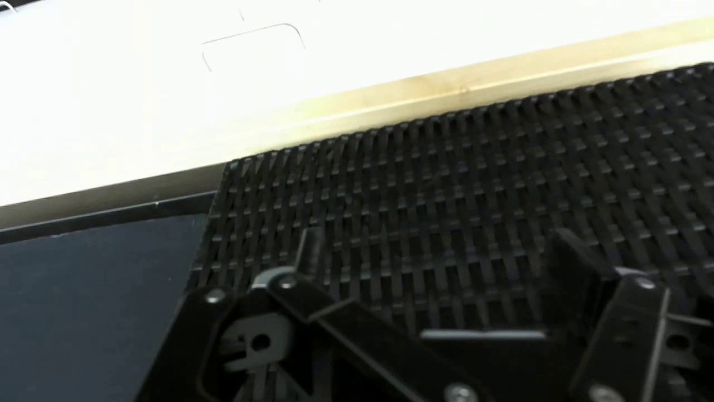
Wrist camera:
What's the z-distance of the spot at (184, 321) from the camera (m)? Format: JSON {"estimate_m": 0.098}
Is the separation between the spot at (98, 164) and the camera under 0.3 metres? Format: JSON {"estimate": false}
What's the spatial distance between the spot at (98, 164) and the spot at (602, 328) (m)? Format: JSON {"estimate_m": 0.441}
Say the depth of the spot at (131, 259). (Unit: m) Format: JSON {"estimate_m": 0.331}
Which one is less deep in the scene, the spot at (602, 328) or the spot at (281, 366)? Format: JSON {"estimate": "spot at (602, 328)"}
How far is the spot at (99, 258) from where the picture was taken (m)? Format: JSON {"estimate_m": 0.342}
